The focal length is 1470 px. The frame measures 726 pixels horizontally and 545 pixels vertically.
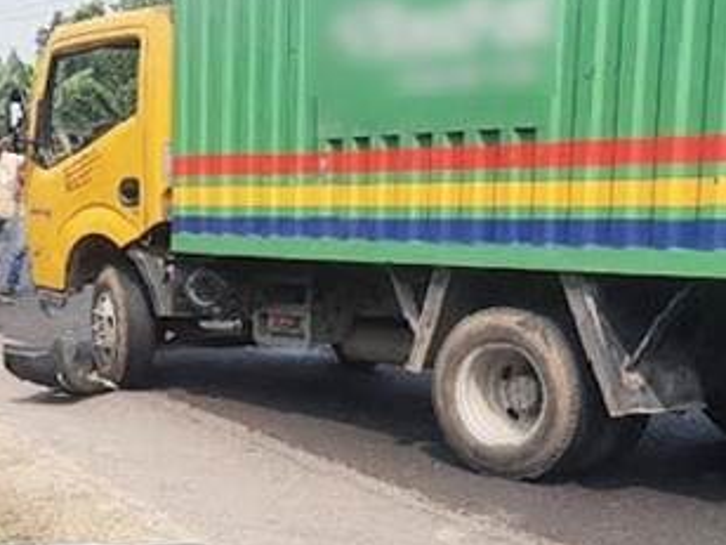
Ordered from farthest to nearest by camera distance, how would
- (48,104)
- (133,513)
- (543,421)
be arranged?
(48,104)
(543,421)
(133,513)

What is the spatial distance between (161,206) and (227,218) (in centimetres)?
69

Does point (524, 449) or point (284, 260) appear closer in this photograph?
point (524, 449)

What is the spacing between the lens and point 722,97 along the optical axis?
546 cm

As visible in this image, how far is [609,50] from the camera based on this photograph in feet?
19.2

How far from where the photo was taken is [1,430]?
6.97 m

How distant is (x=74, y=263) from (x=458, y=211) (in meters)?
3.54

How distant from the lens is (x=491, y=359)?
658cm

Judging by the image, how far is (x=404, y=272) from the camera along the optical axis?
712 cm

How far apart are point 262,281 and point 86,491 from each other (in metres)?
2.91

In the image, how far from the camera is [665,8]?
5660 millimetres

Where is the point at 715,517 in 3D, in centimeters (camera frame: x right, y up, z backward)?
(142, -98, -587)

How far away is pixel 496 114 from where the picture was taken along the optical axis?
249 inches

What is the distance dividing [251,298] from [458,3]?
264 cm

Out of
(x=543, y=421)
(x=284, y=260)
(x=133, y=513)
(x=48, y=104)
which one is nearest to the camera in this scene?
(x=133, y=513)

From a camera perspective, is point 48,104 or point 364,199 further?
point 48,104

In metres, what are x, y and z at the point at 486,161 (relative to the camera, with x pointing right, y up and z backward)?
(0.54, 0.48, -6.42)

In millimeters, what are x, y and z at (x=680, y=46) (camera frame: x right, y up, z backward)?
(1202, 857, -5596)

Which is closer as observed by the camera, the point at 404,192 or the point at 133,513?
the point at 133,513

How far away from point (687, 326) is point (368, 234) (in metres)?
1.66

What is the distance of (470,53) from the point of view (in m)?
6.43

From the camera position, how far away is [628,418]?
6.43m

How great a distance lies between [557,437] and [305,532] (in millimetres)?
1335
